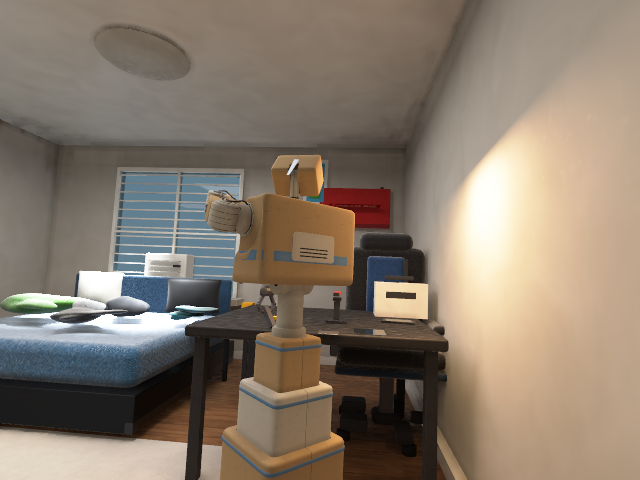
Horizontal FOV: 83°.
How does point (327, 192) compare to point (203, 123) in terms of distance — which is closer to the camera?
point (203, 123)

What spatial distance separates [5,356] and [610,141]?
3.254 meters

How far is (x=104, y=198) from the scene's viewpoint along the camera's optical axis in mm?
4698

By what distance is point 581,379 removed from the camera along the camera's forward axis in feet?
3.033

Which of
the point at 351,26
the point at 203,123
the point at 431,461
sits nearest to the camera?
the point at 431,461

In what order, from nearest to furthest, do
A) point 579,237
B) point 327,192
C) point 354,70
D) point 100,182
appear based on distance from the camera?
point 579,237 < point 354,70 < point 327,192 < point 100,182

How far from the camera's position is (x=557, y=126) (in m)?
1.075

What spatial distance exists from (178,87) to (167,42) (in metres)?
0.687

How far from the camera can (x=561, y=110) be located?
1057mm

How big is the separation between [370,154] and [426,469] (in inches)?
136.58

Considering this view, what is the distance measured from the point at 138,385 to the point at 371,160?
3.355 meters

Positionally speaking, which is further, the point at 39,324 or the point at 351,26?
the point at 39,324

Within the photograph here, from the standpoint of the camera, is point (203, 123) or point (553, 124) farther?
point (203, 123)

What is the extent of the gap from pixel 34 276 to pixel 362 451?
4.558m

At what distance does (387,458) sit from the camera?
83.43 inches

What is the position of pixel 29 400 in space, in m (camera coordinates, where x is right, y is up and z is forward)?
(-1.806, -0.998, 2.243)

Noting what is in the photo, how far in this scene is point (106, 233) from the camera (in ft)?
15.257

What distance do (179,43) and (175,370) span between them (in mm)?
2382

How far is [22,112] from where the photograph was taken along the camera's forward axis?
380.9cm

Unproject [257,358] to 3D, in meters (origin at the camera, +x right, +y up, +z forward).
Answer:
(-0.229, -0.433, 1.320)

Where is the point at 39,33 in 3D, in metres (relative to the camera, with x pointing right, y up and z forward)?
(-1.922, 1.415, 2.472)

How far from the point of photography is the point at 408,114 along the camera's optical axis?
3.475m

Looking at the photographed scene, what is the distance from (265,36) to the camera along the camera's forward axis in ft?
7.887
